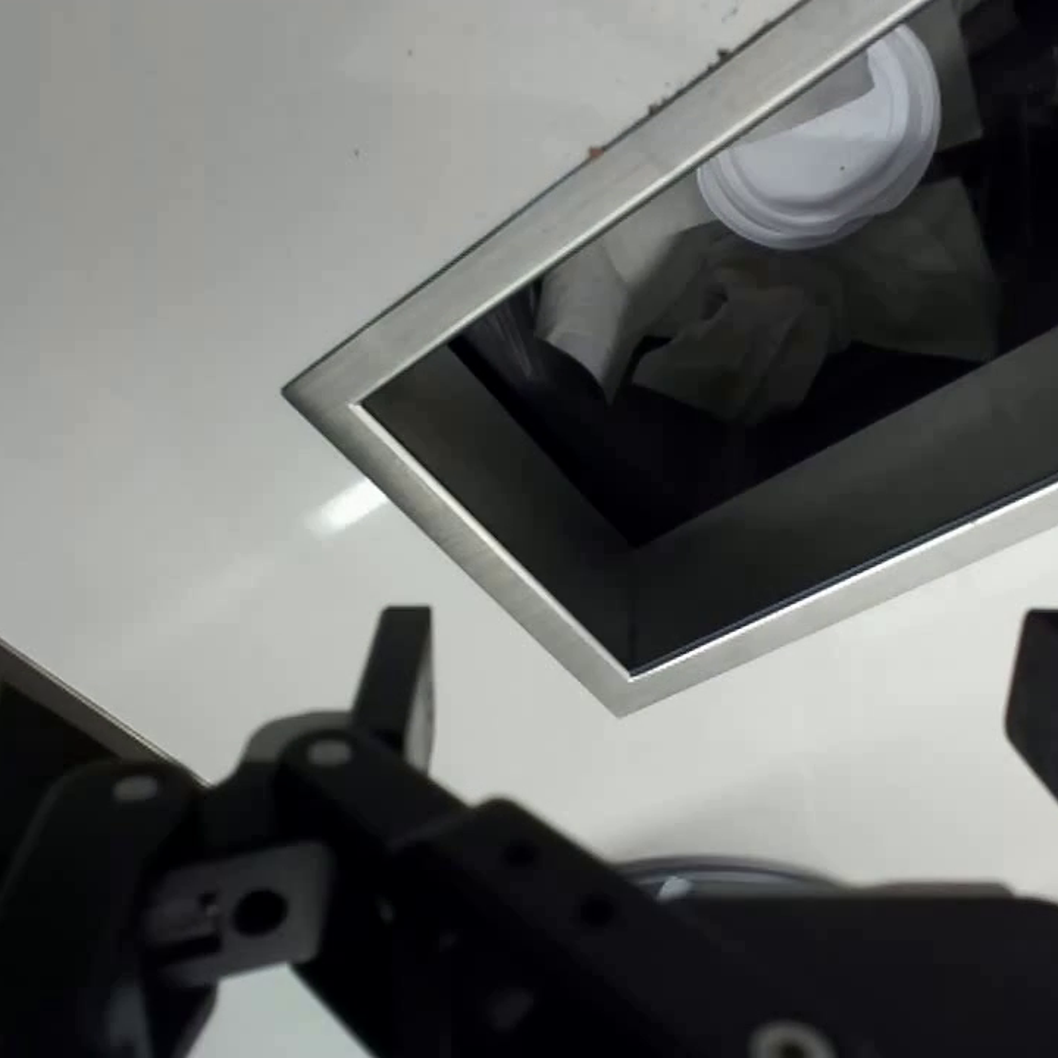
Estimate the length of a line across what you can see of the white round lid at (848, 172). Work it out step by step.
True size ≈ 5.0 cm
Edges: (810, 119), (878, 215)
Apparent size = √((878 − 810)² + (215 − 119)²) = 118 px
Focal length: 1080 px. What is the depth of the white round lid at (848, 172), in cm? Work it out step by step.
Depth = focal length × true size ÷ apparent size = 1080 × 5.0 ÷ 118 = 45.8 cm
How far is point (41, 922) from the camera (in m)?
0.090
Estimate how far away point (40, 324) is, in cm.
34.2
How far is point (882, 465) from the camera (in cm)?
39.8
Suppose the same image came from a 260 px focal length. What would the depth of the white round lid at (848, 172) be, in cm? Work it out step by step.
Depth = focal length × true size ÷ apparent size = 260 × 5.0 ÷ 118 = 11.0 cm
